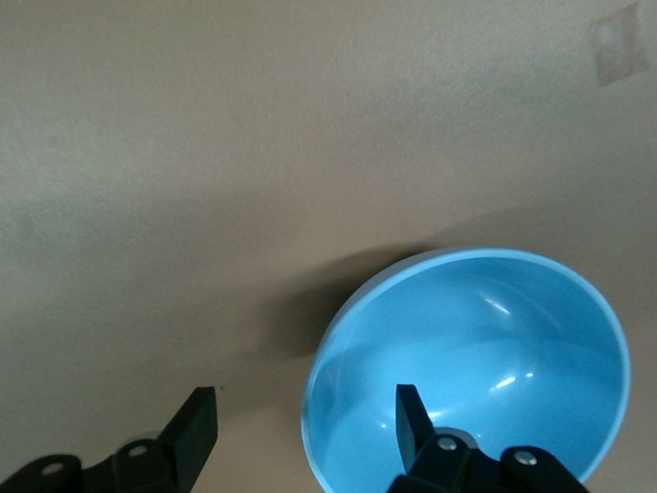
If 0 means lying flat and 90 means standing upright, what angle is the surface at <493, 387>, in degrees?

25

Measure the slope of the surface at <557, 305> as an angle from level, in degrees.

68

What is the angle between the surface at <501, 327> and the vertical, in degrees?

74

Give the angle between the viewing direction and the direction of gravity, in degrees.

14

